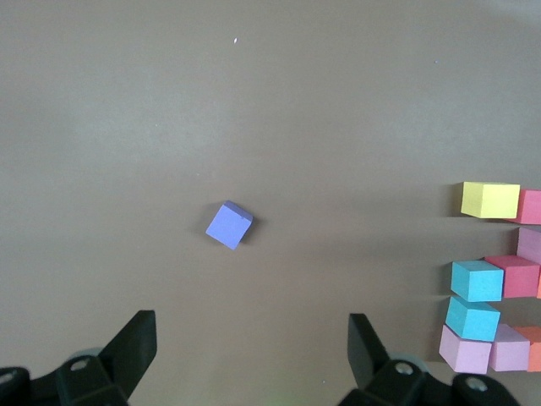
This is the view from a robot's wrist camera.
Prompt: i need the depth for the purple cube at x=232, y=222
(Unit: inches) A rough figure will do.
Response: 22

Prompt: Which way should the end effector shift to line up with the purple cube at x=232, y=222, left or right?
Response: left

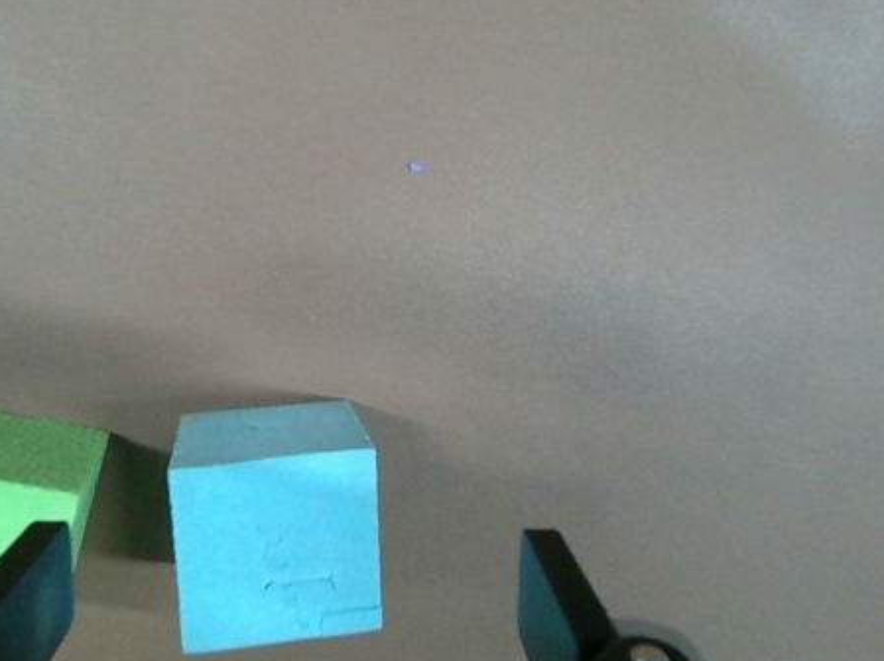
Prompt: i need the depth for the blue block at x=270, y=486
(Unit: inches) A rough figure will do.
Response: 9

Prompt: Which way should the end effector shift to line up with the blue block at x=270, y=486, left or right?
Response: left

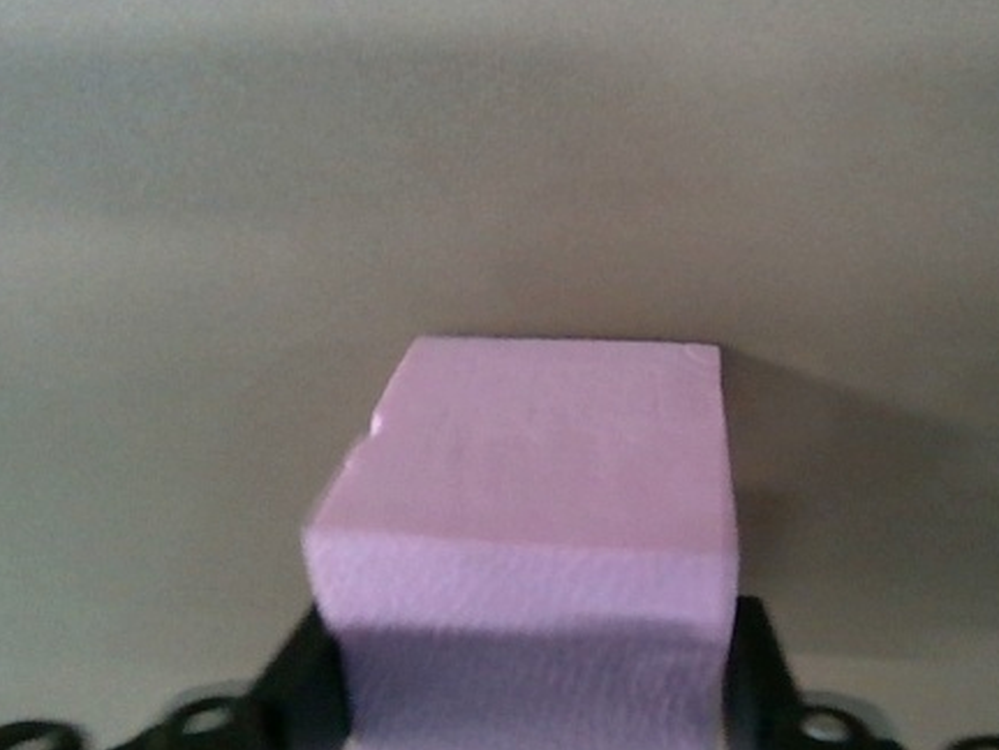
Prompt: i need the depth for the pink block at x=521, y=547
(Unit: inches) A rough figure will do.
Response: 5

